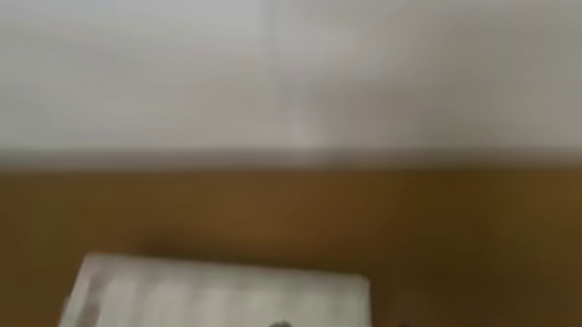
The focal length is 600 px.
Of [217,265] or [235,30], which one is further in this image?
[217,265]

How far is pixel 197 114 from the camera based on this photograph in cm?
48.0

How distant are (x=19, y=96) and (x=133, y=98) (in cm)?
8.9

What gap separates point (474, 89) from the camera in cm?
42.3

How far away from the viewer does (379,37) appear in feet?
1.282

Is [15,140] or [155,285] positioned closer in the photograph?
[155,285]

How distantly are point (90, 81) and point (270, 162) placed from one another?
0.494 ft

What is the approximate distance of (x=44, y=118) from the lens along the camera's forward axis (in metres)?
0.506

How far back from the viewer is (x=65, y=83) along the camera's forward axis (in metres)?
0.462

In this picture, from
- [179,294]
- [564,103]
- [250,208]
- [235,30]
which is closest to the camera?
[179,294]

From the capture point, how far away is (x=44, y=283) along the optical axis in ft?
1.558

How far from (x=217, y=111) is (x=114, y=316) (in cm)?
18.1

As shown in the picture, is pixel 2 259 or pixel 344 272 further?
pixel 2 259

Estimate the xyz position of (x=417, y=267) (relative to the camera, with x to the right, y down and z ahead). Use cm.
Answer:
(9.5, 7.7, 43.9)

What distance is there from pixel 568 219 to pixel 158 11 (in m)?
0.331

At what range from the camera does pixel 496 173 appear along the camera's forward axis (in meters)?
0.473

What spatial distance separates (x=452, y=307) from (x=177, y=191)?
0.781 ft

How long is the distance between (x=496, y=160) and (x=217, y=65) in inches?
9.24

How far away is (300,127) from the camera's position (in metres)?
0.481

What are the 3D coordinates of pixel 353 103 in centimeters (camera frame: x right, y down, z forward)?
(4.8, -4.5, 45.0)

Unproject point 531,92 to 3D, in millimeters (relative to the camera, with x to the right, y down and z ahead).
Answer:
(175, -52, 421)

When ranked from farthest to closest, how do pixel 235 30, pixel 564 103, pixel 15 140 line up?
pixel 15 140 > pixel 564 103 > pixel 235 30

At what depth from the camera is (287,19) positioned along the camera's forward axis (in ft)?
1.263
